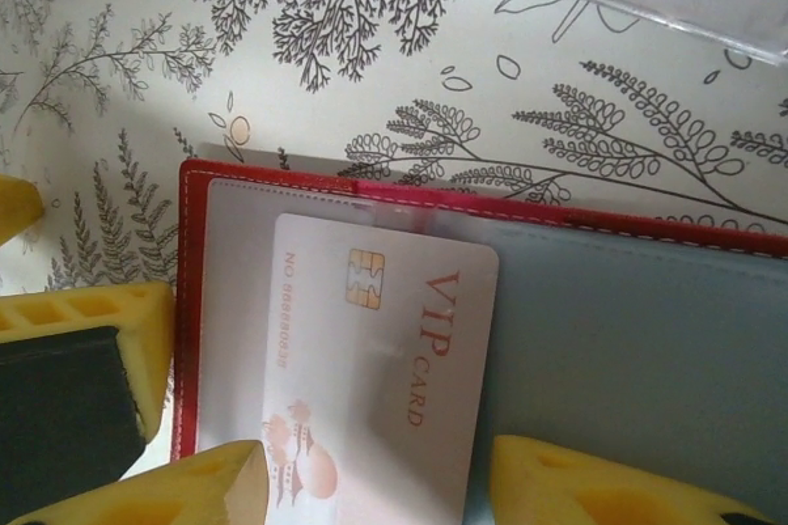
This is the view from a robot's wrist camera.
From the tips of the fingers, how far forward along the approach axis is the red card holder at (193, 293)? Answer in a sentence.
Looking down the gripper's axis, the fingertips are behind the red card holder at (193, 293) by 57 mm.

Which way should I jog the tool to line it up with the red card holder at (193, 293), left or right? Answer in a sentence.
For alignment with the red card holder at (193, 293), the direction of travel is left.

Which way should you move, and how far in each direction, so you point directly at the pale pinkish-white credit card at (382, 372)? Answer in a sentence.
To point right at the pale pinkish-white credit card at (382, 372), I need to shift 1 mm to the right and 5 mm up.

How far does the arm still need to advance before the fingertips are even with the pale pinkish-white credit card at (382, 372)? Answer in a sentence.
The forward distance from the fingertips along the tool axis to the pale pinkish-white credit card at (382, 372) is 20 mm.

